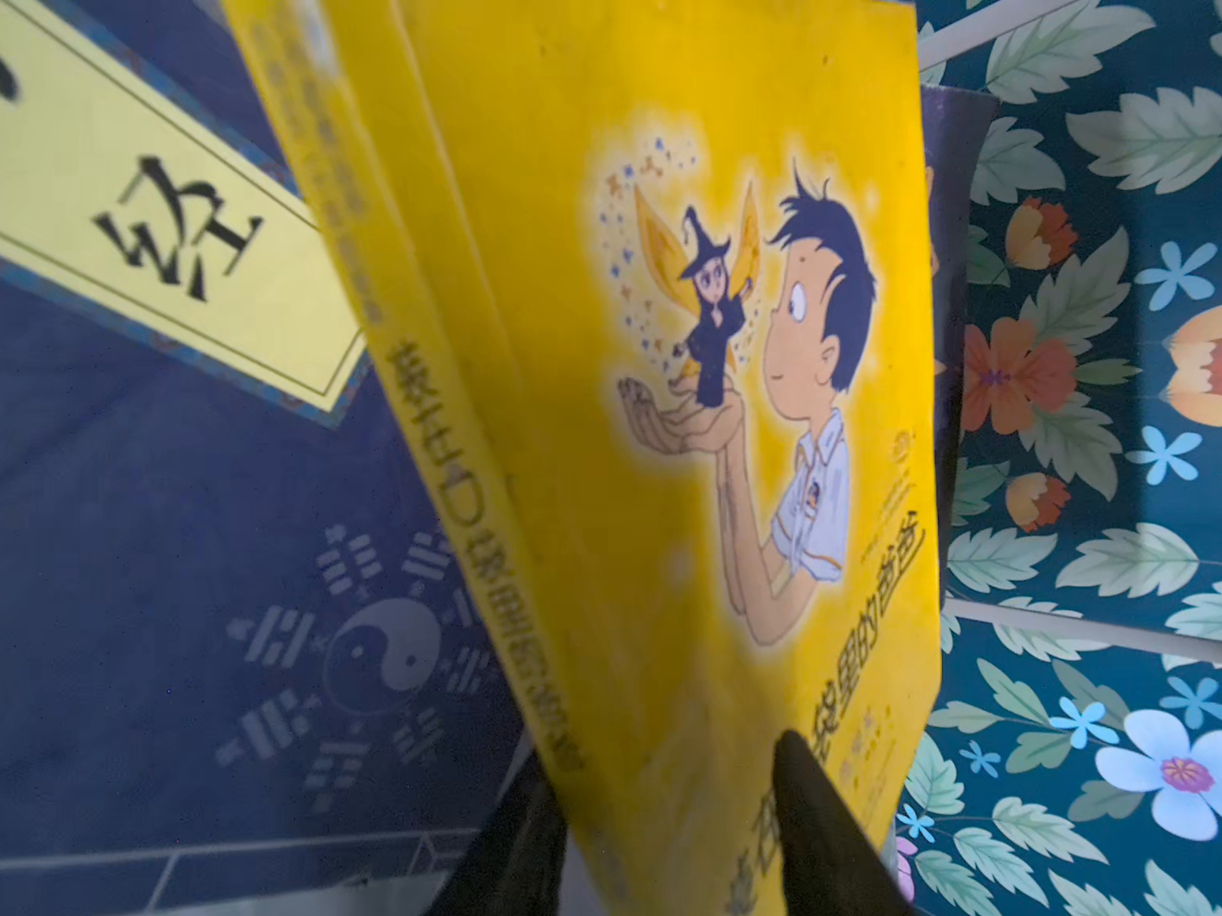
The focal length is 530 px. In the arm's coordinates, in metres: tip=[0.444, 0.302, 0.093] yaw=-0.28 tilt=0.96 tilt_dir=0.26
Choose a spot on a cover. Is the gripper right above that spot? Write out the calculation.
Cover: at (728, 755)
Going straight down, the gripper lands at: (660, 758)
Error right in the picture ~ 0.011 m
Error up in the picture ~ -0.001 m
Picture right, in the arm's axes = (cos(yaw), sin(yaw)) = (cos(-0.28), sin(-0.28)) = (0.961, -0.276)
Picture up, in the arm's axes = (-sin(yaw), cos(yaw)) = (0.276, 0.961)
Move = error right * picture right + error up * picture up = 0.011 * (0.961, -0.276) + (-0.001) * (0.276, 0.961) = (0.010, -0.004) m
Goal = tip + move = (0.444, 0.302) + (0.010, -0.004) = (0.454, 0.298) m
Length of the move = sqrt(0.010**2 + (-0.004)**2) = 0.011 m
Lined up (within 0.02 m)? 0.011 < 0.02, so yes
